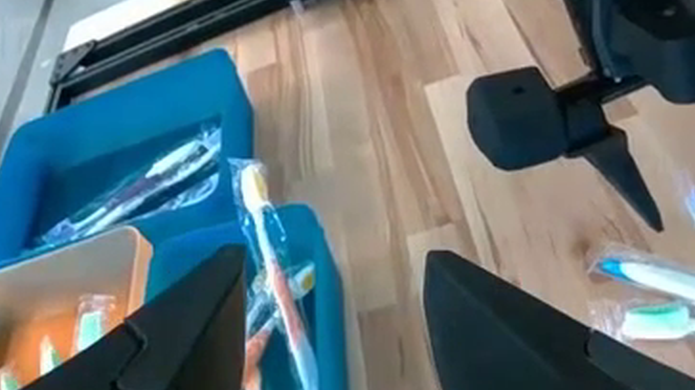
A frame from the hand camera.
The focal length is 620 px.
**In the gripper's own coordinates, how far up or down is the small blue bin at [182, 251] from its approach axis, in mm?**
Down by 145 millimeters.

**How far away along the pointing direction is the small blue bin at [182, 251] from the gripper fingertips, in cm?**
30.4 centimeters.

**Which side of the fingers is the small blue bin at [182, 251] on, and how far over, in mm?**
Left by 82 millimeters.

